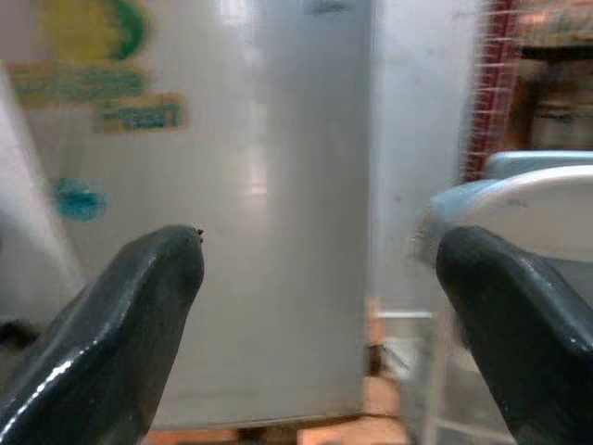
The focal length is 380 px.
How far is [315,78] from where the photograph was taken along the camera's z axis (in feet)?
1.510

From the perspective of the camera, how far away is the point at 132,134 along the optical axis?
1.571ft

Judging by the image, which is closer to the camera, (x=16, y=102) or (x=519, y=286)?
(x=519, y=286)

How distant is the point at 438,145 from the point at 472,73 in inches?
6.84

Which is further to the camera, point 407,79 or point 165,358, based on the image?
point 407,79

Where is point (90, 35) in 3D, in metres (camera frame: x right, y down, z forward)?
(-0.237, -0.211, 0.429)

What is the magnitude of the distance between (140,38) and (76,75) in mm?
92

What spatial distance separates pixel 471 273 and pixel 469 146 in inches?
36.78

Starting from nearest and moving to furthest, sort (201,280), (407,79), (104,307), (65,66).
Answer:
(104,307)
(201,280)
(65,66)
(407,79)

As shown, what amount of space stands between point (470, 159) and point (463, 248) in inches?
36.77

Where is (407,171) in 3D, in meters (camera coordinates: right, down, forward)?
(0.276, -0.126, 0.967)

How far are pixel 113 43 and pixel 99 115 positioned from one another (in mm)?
88

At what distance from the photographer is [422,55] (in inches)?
33.85

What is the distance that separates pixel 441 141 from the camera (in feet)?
3.054

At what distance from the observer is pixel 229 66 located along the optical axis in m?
0.448

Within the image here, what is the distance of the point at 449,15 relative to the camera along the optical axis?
83.0 centimetres

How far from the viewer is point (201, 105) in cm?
46.6

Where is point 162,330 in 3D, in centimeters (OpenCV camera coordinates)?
(-2.7, 2.2, 7.5)

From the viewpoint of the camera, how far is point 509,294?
7.2 centimetres

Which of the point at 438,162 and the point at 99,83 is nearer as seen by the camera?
the point at 99,83

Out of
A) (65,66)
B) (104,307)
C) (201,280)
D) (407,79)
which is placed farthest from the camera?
(407,79)

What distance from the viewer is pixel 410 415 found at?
2.621ft

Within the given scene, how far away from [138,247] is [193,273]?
0.062ft
